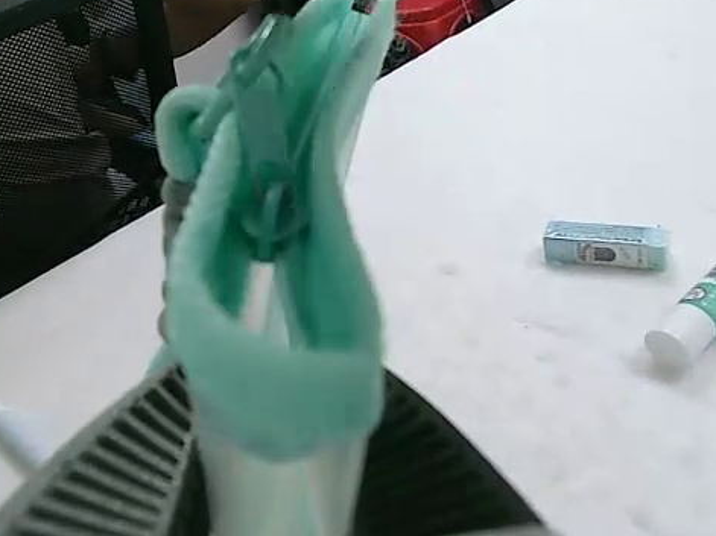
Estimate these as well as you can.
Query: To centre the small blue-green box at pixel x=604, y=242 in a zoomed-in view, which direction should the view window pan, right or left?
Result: right
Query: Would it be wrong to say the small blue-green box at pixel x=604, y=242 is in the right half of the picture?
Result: no
